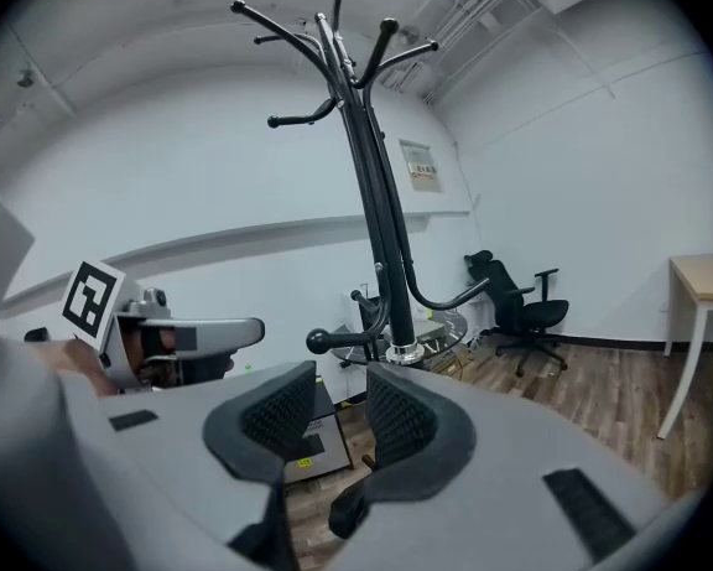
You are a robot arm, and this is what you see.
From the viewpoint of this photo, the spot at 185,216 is 0.8 m away.
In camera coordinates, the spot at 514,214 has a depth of 1.5 m.
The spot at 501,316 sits 1.4 m from the camera.
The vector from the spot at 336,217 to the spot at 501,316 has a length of 1.6 m.
